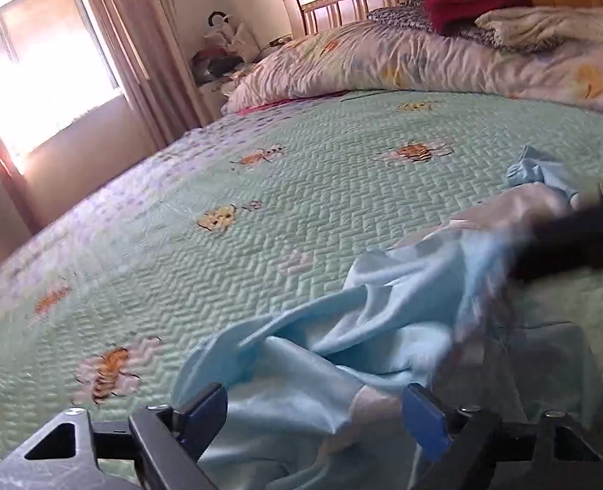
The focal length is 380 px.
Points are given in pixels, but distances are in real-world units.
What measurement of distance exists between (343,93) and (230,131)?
1.448 feet

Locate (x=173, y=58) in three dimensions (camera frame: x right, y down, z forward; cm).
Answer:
(-84.9, -127.2, 225.4)

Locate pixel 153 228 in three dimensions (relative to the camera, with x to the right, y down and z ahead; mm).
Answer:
(-307, -42, 759)

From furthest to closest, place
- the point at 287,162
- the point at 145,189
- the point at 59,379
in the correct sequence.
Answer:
the point at 145,189 > the point at 287,162 > the point at 59,379

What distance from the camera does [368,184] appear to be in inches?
23.01

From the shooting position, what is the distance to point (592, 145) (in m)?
0.48

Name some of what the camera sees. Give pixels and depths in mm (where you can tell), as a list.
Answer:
- bed [219,187]: 823 mm
- crumpled pale blue garment [362,335]

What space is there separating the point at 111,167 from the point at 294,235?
219.4 cm

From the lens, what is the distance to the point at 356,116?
3.127 ft

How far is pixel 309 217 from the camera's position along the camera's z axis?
1.803 ft

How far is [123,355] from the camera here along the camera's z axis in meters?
0.42

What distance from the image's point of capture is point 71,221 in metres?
1.23

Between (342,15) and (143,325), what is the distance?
5.844 feet

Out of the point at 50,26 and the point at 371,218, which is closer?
the point at 371,218

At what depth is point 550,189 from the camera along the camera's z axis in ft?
1.24

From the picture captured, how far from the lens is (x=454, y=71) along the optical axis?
878 mm

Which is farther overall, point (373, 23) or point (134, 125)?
point (134, 125)

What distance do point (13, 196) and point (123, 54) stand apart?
113.2 centimetres
